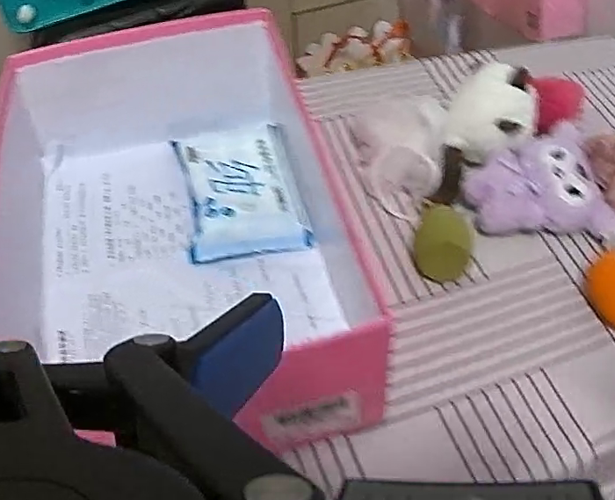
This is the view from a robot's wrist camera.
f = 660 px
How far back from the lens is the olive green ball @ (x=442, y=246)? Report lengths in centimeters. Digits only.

41.5

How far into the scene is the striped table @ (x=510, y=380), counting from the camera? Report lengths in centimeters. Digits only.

38.3

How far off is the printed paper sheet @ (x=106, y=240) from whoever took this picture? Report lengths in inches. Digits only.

18.6

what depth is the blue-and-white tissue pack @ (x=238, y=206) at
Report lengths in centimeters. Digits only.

46.1

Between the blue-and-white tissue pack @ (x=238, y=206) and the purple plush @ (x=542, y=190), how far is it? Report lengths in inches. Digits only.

8.5

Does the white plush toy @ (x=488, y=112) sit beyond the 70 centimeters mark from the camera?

no

